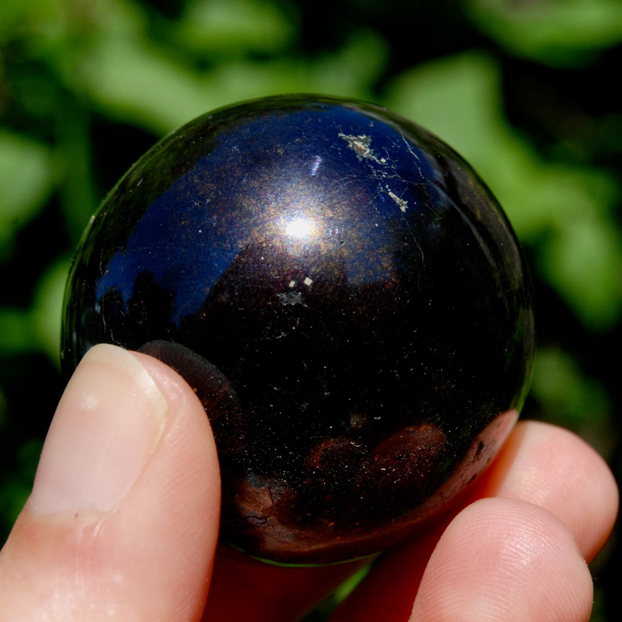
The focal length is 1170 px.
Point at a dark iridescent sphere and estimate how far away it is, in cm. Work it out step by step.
Pixel: (316, 316)
Edge pixels: (178, 133), (454, 495)
Size in pixels = sqrt((454 - 178)^2 + (495 - 133)^2) = 455 px
Actual size: about 4.4 cm
Depth = focal length * actual size / size in pixels = 1170 * 4.4 / 455 = 11.3 cm
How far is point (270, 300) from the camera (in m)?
0.109
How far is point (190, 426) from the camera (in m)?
0.111
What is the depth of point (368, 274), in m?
0.109
